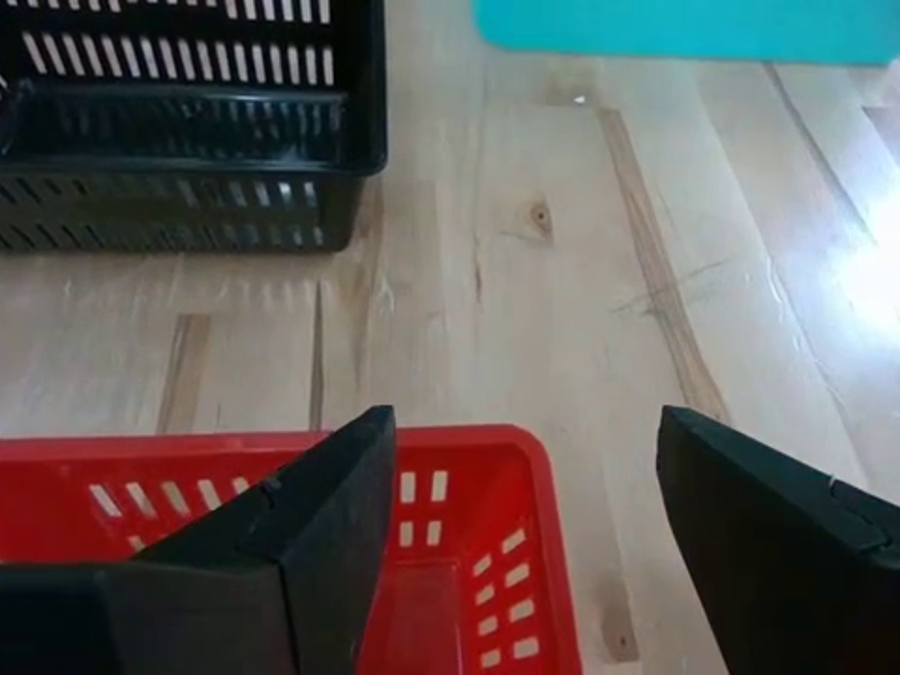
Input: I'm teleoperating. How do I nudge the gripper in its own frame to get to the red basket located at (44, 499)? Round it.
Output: 10cm left, 2cm down, 1cm forward.
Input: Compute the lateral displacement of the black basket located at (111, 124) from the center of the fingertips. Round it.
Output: 15cm left.
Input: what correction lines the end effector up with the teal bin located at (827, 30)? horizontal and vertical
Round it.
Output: 17cm right, 9cm up.
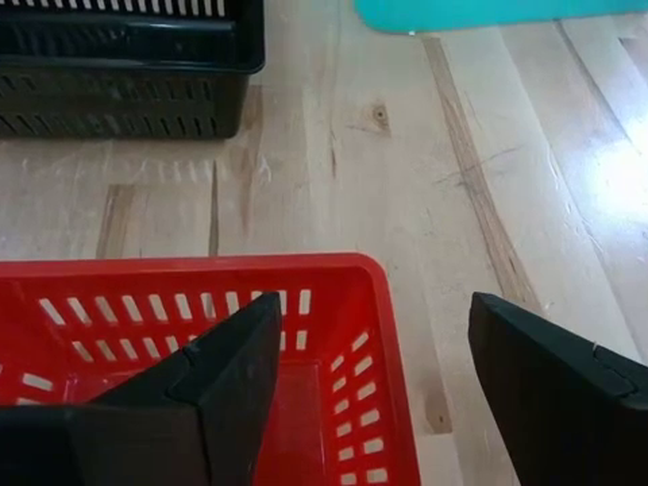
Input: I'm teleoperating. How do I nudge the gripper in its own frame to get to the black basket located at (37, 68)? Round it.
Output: 12cm left, 6cm up, 7cm forward.
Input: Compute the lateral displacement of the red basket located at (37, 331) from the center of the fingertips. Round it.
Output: 10cm left.
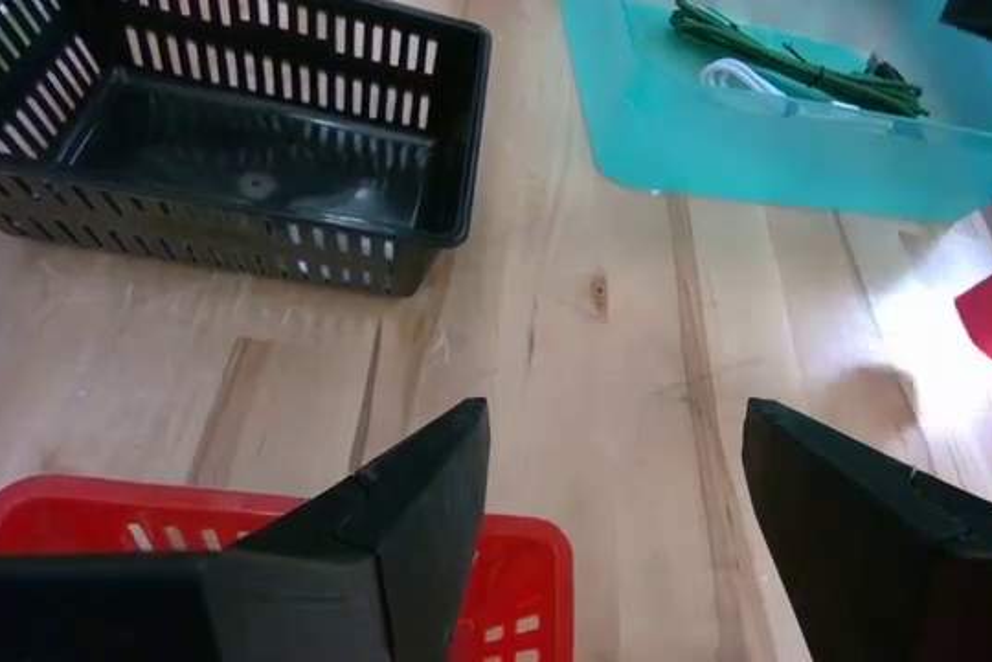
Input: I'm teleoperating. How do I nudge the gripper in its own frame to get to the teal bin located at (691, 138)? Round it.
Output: 4cm right, 4cm up, 18cm forward.
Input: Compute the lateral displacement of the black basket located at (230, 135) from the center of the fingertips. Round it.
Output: 15cm left.
